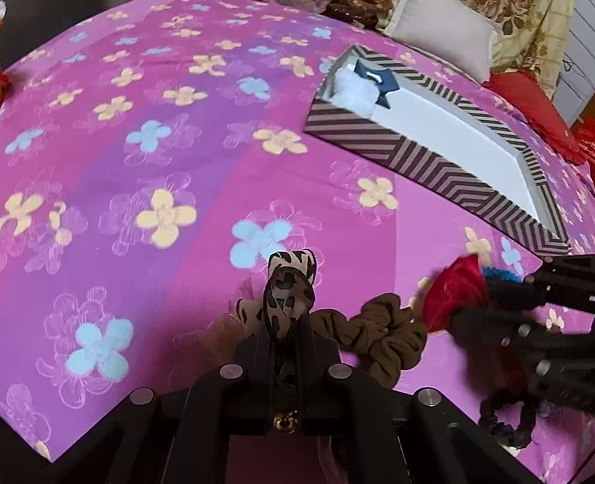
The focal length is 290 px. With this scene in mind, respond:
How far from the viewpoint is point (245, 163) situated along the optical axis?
204mm

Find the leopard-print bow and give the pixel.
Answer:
(287, 287)

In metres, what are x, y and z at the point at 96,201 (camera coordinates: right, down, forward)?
(-0.134, -0.027, 0.157)

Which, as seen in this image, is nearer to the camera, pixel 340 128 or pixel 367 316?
pixel 367 316

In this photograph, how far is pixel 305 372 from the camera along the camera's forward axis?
0.077 m

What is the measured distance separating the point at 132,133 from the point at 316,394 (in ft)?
0.752

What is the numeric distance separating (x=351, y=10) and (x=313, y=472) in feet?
3.255

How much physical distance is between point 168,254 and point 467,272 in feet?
0.595

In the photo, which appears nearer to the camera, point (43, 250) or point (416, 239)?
point (43, 250)

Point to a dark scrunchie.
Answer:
(507, 418)

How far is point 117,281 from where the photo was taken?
5.34 inches

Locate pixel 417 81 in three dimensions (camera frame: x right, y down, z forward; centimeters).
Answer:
(17.6, -23.1, 34.8)

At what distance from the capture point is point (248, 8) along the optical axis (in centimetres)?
48.1

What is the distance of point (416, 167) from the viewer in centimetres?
22.7

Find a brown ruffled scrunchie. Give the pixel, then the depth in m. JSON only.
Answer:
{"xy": [381, 339], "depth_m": 0.138}

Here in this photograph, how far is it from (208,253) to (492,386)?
0.701 ft

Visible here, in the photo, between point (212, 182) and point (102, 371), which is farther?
point (212, 182)

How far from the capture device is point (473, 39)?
0.671 meters

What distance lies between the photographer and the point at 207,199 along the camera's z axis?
17.9 cm

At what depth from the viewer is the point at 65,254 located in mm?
133
